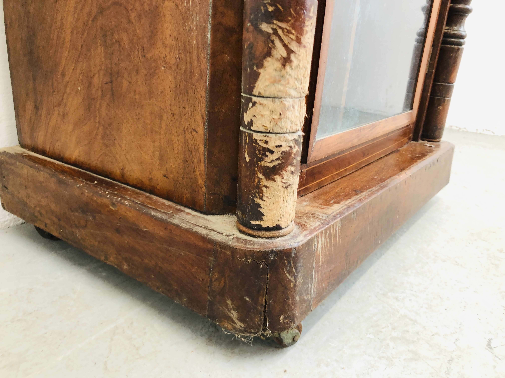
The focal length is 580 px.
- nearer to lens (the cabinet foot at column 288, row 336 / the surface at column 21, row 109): The cabinet foot at column 288, row 336.
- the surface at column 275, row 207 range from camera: 51 centimetres.
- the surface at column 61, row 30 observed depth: 63 centimetres.
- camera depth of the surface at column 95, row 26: 59 centimetres.
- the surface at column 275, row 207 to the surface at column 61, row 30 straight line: 32 centimetres.
